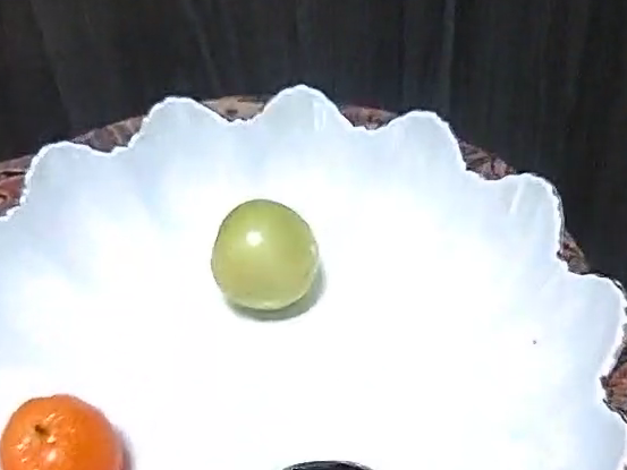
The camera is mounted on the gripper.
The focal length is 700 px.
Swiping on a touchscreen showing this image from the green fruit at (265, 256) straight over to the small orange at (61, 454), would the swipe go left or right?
Left
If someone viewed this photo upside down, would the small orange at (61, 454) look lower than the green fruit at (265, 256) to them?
No
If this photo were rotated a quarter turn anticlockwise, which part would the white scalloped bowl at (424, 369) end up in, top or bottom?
Top
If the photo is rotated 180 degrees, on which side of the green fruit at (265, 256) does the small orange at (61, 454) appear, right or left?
Right
